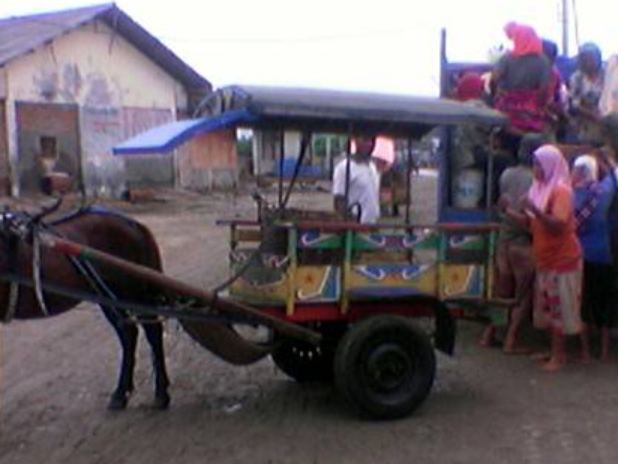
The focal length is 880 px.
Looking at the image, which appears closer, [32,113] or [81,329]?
[81,329]

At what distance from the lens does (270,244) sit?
593 cm

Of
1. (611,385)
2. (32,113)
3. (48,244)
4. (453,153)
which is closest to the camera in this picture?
(48,244)

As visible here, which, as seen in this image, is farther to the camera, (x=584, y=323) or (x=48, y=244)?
(x=584, y=323)

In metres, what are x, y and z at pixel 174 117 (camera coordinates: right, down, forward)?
(-4.01, -3.40, 26.39)

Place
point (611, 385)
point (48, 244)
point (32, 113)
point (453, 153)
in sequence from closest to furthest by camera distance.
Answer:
point (48, 244)
point (611, 385)
point (453, 153)
point (32, 113)

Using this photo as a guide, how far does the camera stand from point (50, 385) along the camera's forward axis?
6639mm

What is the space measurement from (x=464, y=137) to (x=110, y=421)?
454 cm

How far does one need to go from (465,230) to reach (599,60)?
13.6 ft

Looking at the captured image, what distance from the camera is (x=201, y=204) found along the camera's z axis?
24667 millimetres

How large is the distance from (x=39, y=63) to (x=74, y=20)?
5.74ft

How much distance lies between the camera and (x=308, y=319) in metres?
5.83

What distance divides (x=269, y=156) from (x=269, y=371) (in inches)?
71.5

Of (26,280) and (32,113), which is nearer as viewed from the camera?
(26,280)

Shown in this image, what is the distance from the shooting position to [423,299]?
613 cm

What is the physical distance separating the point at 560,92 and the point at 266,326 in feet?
15.0

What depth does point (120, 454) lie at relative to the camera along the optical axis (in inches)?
201

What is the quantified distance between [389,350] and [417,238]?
32.0 inches

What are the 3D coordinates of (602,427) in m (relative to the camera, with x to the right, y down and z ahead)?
(1.89, 1.26, 5.64)

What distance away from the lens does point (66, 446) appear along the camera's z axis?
5.21m

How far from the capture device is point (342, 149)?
7.40 meters

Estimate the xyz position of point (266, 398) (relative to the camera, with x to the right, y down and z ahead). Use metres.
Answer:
(-0.31, 1.21, 6.35)

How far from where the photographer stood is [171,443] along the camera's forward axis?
531cm
